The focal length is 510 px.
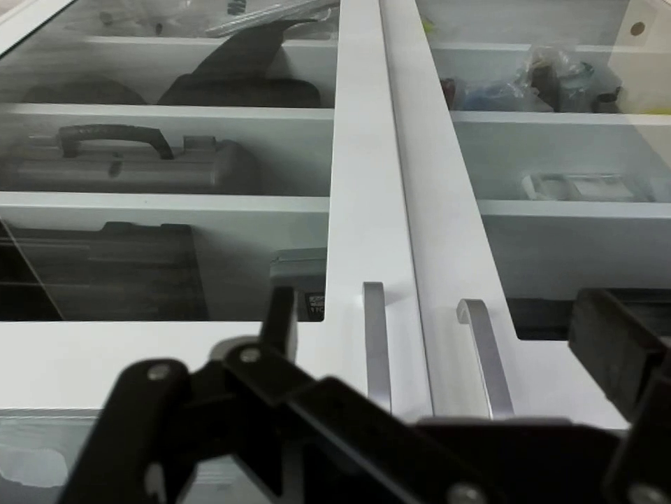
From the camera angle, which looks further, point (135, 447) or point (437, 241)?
point (437, 241)

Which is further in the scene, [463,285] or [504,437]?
[463,285]

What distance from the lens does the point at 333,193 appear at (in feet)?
1.437

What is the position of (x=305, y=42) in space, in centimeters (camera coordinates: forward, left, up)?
(88.8, 5.2, 36.2)

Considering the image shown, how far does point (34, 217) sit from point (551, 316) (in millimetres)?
579

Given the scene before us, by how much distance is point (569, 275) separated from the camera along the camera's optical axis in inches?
22.76

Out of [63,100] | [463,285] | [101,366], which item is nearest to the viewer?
[101,366]

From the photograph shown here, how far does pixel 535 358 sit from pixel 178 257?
36.0 cm

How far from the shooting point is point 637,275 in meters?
0.571

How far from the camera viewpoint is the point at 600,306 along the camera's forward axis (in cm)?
14.4

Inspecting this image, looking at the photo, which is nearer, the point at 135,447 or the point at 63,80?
the point at 135,447

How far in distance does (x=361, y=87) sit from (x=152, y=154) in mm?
287

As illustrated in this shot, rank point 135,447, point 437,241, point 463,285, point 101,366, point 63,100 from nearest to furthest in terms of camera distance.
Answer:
point 135,447, point 101,366, point 463,285, point 437,241, point 63,100

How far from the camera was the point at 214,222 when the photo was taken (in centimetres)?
54.7

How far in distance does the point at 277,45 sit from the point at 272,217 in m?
0.476

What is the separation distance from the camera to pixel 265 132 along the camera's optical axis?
0.696 m

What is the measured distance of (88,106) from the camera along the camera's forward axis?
2.310ft

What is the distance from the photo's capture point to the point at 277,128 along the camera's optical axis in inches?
27.24

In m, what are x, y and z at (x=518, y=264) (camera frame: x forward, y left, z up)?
(0.571, -0.204, -0.014)

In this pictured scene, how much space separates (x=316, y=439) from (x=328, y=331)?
0.236 m

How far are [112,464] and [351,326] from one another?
0.248m

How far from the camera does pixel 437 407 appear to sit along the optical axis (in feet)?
0.993

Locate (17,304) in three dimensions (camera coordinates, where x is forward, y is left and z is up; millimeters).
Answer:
(546, 336, -56)
